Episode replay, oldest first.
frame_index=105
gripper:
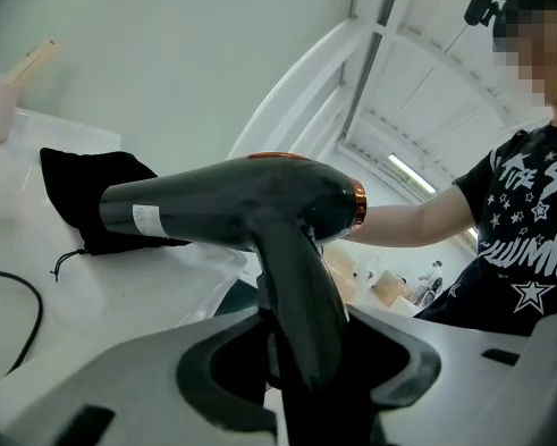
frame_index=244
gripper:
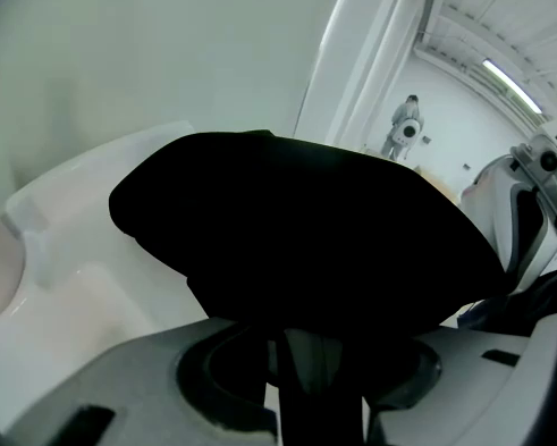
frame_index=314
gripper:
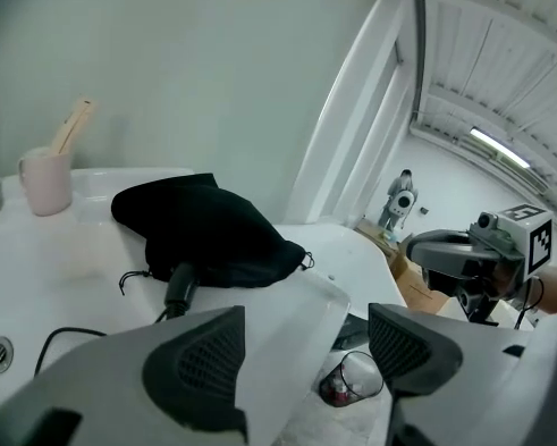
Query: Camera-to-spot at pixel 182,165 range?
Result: ~0.56 m
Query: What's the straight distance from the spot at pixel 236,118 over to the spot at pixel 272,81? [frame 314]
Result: ~0.25 m
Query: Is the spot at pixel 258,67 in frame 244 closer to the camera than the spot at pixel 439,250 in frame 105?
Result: yes
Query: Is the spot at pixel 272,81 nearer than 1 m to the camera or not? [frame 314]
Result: yes
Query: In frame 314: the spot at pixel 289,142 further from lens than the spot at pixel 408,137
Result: no
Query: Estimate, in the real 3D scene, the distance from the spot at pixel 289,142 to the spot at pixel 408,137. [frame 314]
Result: ~3.92 m
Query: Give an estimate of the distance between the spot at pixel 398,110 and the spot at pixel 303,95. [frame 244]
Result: ~2.30 m
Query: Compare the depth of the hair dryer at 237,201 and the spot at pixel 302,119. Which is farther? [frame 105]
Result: the spot at pixel 302,119
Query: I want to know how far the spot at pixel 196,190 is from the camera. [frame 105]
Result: ~0.12 m
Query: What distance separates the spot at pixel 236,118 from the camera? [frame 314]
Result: ~0.62 m
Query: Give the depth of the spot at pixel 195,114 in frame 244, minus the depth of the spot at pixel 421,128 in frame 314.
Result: -2.33 m
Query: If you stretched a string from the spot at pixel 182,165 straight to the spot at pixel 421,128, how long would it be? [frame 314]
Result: ~4.53 m
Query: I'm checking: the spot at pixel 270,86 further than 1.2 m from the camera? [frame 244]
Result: no
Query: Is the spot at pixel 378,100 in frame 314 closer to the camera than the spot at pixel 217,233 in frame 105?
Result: no
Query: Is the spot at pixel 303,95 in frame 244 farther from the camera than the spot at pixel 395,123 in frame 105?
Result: no
